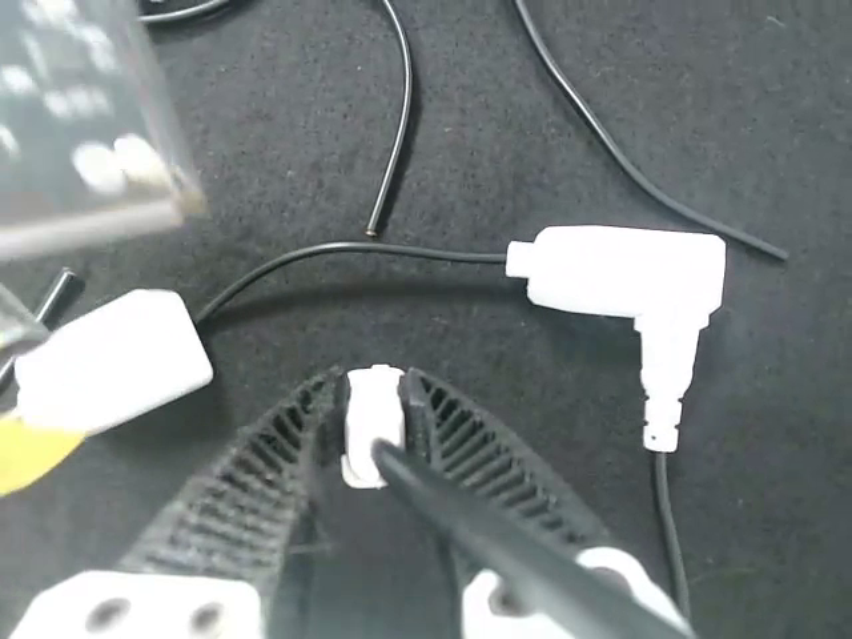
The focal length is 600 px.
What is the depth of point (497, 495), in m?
0.096
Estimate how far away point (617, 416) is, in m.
0.177
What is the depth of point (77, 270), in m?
0.200
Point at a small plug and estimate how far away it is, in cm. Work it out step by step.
Location: (369, 429)
Edges: (345, 426), (404, 426)
Size in the image = 404 - 345 = 59 px
True size ≈ 1.2 cm
Distance = focal length * true size / size in the image = 600 * 1.2 / 59 = 12.2 cm
